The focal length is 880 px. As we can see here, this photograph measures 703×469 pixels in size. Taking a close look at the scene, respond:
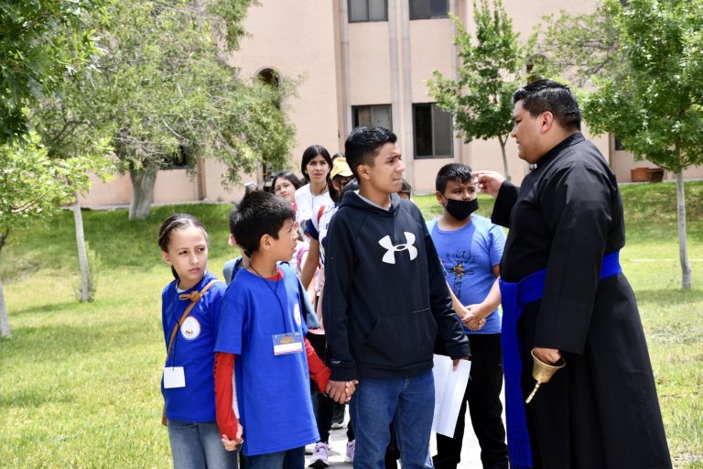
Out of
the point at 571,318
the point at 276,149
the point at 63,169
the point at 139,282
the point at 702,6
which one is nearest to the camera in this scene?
the point at 571,318

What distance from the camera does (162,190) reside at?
111 ft

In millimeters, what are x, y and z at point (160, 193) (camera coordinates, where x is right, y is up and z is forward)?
(-7295, 1557, 33750)

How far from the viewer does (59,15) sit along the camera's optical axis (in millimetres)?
5219

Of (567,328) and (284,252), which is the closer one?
(567,328)

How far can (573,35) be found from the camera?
91.5 ft

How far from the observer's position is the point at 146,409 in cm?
848

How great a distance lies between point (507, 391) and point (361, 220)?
43.7 inches

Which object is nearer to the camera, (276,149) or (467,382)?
(467,382)

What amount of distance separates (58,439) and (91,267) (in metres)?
12.8

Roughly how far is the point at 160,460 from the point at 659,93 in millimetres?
11636

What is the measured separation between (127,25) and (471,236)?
8866 mm

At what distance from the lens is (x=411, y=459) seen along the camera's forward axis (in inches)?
178

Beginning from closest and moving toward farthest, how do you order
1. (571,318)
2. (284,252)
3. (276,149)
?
(571,318) → (284,252) → (276,149)

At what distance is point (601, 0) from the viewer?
16.6 meters

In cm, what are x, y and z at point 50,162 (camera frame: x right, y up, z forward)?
(-386, 92, 1134)

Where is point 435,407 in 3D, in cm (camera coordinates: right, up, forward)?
(46, -95, 485)

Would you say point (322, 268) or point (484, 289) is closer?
point (484, 289)

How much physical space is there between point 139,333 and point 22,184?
394 cm

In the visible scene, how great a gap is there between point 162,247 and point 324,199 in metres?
2.69

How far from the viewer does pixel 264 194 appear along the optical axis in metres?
4.56

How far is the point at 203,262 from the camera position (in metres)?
4.37

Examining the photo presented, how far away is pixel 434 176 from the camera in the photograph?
32438 millimetres
